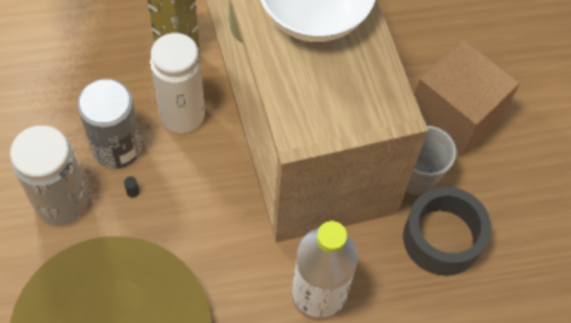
[INFO] depth reading for the jar located at (49, 175): 1041 millimeters
[INFO] line length the can located at (110, 123) to the box located at (464, 95): 439 millimeters
[INFO] the jar located at (49, 175) / point (439, 116) distance: 498 millimeters
[INFO] Euclidean point (122, 126)–point (120, 248): 151 millimeters
